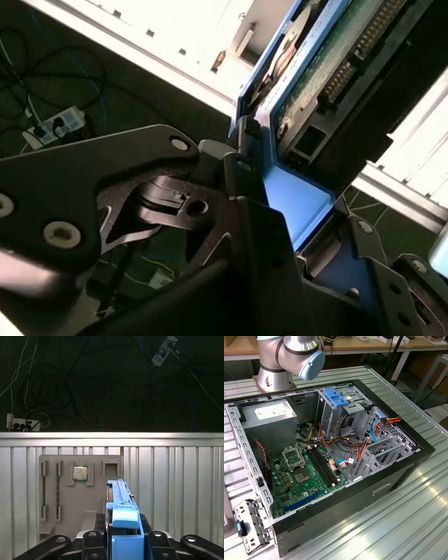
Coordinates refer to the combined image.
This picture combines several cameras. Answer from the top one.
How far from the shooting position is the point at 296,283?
3.15 inches

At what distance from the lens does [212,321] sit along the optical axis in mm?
72

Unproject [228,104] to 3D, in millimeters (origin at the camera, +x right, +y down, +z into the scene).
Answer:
(7, -74, 477)

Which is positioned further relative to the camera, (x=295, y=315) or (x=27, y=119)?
(x=27, y=119)

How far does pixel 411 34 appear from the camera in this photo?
11.1 cm

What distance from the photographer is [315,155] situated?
13.2 centimetres

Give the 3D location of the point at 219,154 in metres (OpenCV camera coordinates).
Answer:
(-0.001, -0.004, 0.127)

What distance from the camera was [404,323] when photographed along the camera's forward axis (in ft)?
0.283

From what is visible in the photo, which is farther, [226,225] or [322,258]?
[322,258]

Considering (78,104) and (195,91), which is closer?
(195,91)

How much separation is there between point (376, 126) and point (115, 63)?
129.8 centimetres

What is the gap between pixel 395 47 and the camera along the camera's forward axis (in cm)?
11.4

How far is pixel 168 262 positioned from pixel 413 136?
4.420 feet

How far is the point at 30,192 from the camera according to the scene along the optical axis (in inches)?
2.96

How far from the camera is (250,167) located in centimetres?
11.9

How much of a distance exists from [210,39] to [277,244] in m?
0.391

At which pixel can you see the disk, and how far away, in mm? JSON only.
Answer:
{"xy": [352, 32], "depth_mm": 128}

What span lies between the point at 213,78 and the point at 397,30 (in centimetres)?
36.2
